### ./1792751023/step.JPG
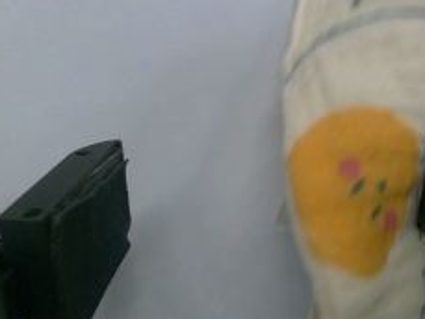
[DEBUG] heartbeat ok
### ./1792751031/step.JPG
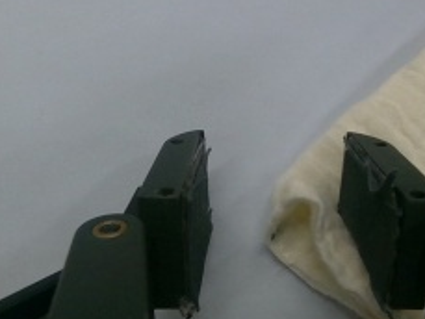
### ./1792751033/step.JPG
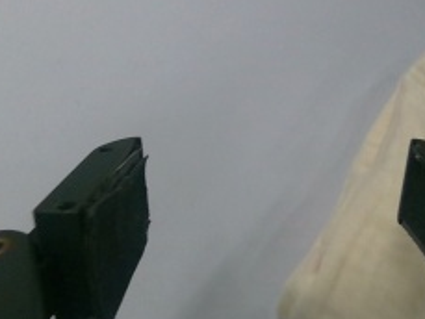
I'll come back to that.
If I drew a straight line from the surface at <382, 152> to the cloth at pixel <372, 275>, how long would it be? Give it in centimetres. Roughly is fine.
That's roughly 6 cm.

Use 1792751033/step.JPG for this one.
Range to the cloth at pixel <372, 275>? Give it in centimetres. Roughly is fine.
15 cm from the camera.

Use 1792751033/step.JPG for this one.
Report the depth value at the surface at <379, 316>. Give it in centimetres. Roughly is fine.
Looks like 14 cm.

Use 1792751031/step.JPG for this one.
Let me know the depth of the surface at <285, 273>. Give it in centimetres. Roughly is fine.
Around 9 cm.

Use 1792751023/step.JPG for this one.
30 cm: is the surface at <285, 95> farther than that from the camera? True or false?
False.

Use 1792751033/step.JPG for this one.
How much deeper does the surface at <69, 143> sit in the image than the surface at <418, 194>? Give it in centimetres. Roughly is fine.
That's about 10 cm.

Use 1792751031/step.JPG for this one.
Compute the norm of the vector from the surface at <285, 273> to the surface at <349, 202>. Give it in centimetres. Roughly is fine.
Around 2 cm.

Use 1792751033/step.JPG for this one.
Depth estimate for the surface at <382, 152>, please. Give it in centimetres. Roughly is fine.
About 18 cm from the camera.

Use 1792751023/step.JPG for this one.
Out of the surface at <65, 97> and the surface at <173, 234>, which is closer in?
The surface at <173, 234> is the nearer one.

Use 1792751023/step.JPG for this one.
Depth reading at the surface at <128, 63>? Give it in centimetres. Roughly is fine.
The surface at <128, 63> sits about 15 cm away.

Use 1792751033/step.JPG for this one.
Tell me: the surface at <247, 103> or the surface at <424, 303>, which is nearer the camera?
That's the surface at <424, 303>.

